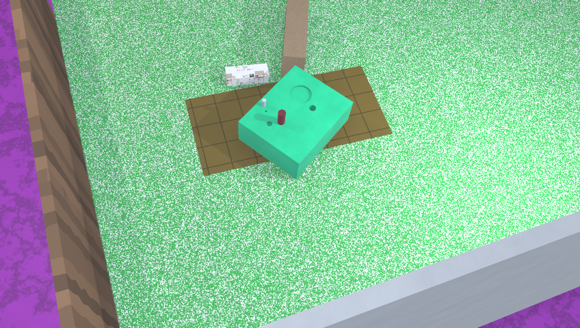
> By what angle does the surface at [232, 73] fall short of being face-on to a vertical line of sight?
0°
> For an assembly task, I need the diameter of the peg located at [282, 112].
2 centimeters
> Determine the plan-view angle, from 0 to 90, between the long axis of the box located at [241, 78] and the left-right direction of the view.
10°
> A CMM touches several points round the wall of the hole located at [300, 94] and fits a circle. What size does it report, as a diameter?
5 centimeters
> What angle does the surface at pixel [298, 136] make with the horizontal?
0°
